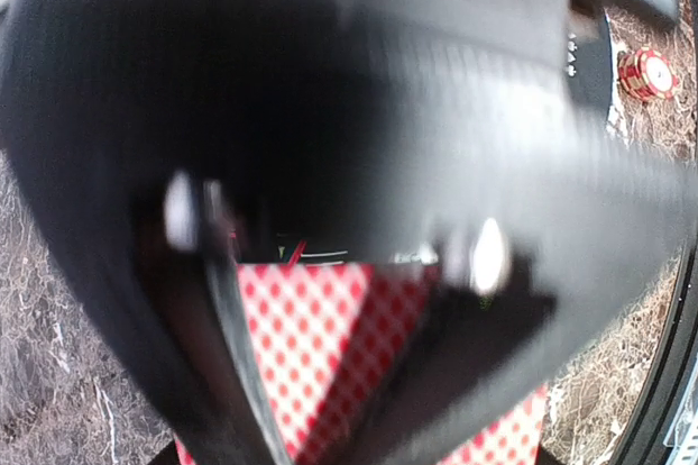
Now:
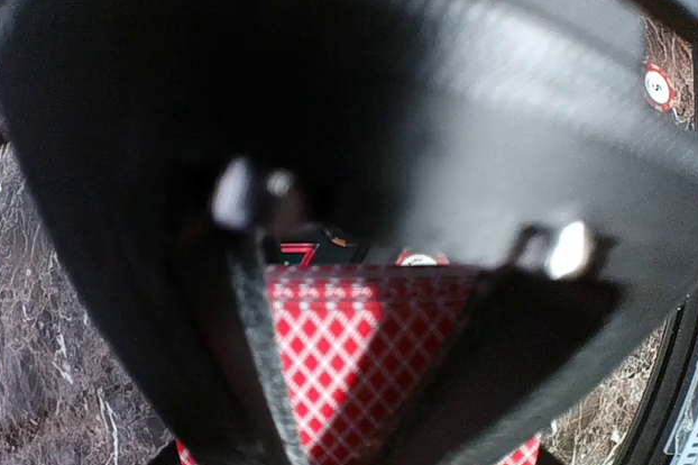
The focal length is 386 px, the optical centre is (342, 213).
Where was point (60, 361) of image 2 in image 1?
[56, 349]
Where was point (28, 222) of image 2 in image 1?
[25, 211]
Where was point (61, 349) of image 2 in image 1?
[57, 338]
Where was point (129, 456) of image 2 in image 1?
[126, 445]
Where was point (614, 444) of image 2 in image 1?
[613, 435]
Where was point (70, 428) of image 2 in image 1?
[67, 417]
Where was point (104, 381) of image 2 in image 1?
[101, 369]
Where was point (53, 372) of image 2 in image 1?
[50, 361]
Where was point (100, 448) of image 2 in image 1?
[97, 437]
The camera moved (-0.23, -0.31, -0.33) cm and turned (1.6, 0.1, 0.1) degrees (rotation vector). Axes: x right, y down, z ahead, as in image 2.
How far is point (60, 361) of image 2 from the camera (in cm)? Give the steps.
Same point in image 1: (56, 349)
Lens distortion: too large to triangulate
Depth by eye ≈ 25.4 cm
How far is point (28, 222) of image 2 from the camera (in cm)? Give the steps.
Same point in image 1: (25, 211)
Lens distortion: too large to triangulate
Depth by eye ≈ 26.6 cm
